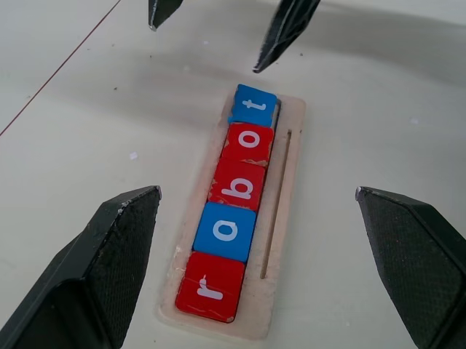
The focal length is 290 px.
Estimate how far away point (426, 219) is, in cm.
6.8
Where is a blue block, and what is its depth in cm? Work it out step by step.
Location: (223, 235)
Edge pixels: (199, 225), (251, 237)
Span in pixels = √((251 − 199)² + (237 − 225)²) = 53 px
Physical span ≈ 3.0 cm
Distance from the camera = focal length × physical span ÷ span in pixels = 290 × 3.0 ÷ 53 = 16.4 cm
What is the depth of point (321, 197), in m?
0.186
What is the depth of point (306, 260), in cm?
16.5
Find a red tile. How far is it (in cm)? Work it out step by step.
Location: (209, 291)
Edge pixels: (203, 316), (217, 257)
Span in pixels = √((217 − 203)² + (316 − 257)²) = 61 px
Physical span ≈ 3.0 cm
Distance from the camera = focal length × physical span ÷ span in pixels = 290 × 3.0 ÷ 61 = 14.3 cm
